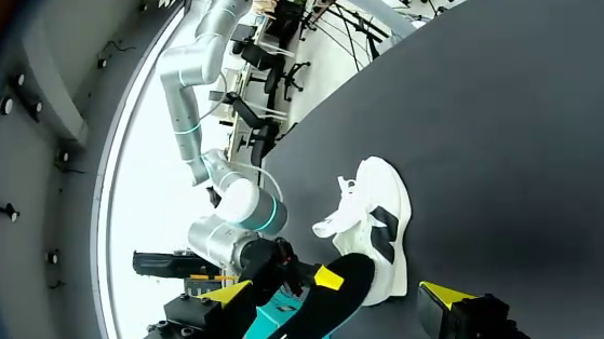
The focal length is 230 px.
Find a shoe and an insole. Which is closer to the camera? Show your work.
Shoe: at (368, 221), depth ≈ 39.3 cm
Insole: at (335, 296), depth ≈ 30.7 cm
Depths: 30.7 < 39.3
Answer: insole
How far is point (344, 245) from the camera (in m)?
0.405
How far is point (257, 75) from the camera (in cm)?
337.7
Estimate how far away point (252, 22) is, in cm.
348.6
